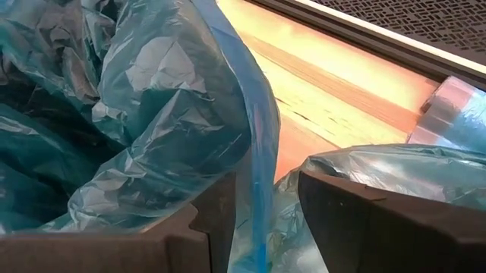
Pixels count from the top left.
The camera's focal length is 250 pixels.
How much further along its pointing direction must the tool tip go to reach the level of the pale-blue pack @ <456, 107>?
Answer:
roughly 178 millimetres
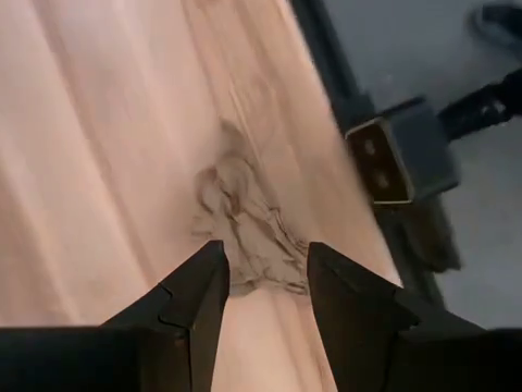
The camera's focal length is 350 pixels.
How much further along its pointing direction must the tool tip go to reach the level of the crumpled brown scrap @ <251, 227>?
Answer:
roughly 92 millimetres
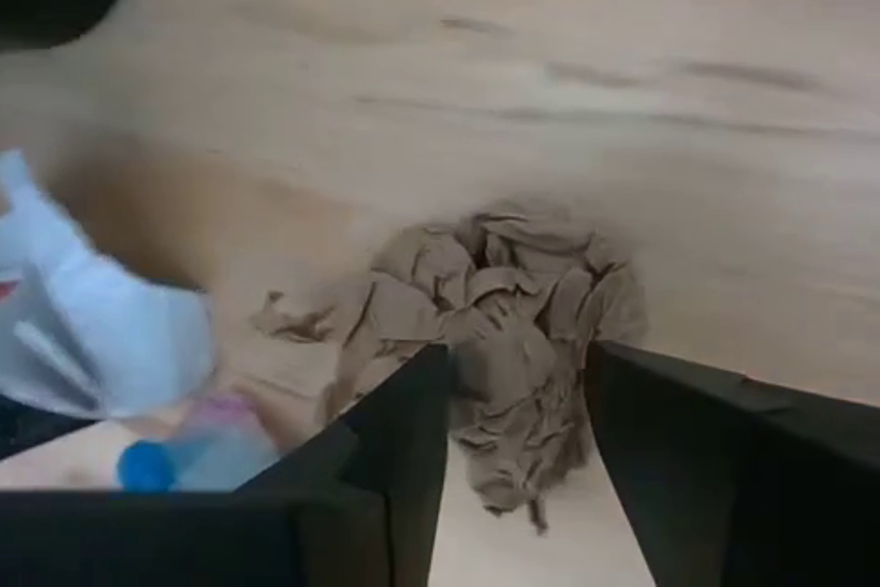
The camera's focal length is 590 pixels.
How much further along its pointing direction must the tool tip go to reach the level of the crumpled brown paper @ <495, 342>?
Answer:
roughly 6 millimetres
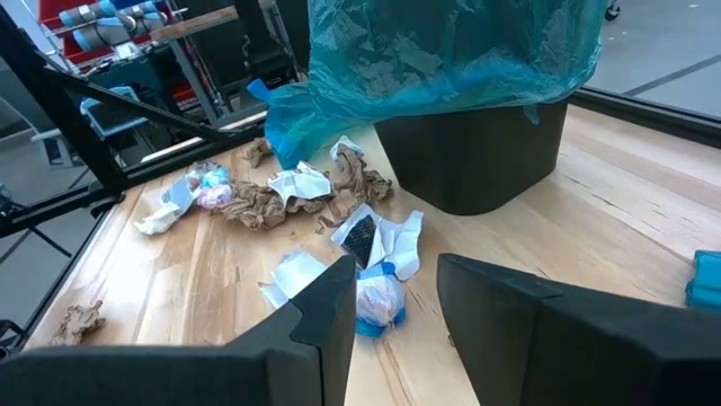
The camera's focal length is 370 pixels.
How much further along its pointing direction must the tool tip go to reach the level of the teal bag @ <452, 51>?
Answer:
roughly 177 millimetres
